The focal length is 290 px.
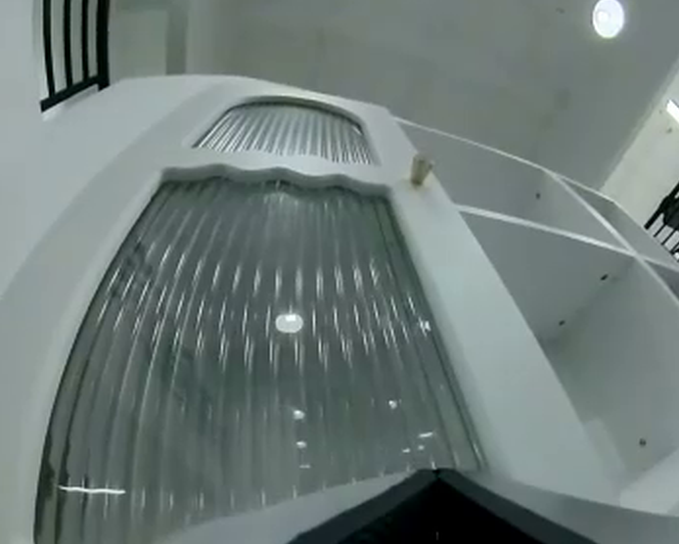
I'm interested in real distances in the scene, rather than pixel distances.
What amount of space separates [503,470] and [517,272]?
32.6cm

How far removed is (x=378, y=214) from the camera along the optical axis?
22.7 centimetres

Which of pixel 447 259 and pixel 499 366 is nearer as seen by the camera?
pixel 499 366

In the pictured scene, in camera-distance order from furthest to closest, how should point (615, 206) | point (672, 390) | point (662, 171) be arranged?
point (662, 171) > point (615, 206) > point (672, 390)

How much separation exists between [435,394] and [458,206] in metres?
0.229

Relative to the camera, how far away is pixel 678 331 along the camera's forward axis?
0.807 ft

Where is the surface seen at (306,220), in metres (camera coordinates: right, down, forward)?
(-0.023, -0.036, 0.212)

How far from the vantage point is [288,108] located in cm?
43.1

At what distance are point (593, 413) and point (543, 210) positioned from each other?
46.4 cm

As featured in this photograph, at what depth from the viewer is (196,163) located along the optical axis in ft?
0.783

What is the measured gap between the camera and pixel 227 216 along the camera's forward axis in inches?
7.95

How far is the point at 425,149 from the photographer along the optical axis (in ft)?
1.832

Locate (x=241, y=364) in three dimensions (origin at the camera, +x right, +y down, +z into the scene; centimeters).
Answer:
(-4.8, 4.2, 13.9)

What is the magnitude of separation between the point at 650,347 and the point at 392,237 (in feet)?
1.545

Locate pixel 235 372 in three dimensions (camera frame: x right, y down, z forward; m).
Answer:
(-0.050, 0.045, 0.137)

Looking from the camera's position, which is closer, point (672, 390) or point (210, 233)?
point (210, 233)

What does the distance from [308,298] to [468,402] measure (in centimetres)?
9.8

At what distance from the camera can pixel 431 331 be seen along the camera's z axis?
0.146 metres

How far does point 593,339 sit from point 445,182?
445 millimetres

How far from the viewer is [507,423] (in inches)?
4.15

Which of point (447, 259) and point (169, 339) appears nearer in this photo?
point (169, 339)

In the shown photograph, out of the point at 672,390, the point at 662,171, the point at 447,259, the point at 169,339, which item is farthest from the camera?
the point at 662,171

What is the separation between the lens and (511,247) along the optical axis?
0.324 metres
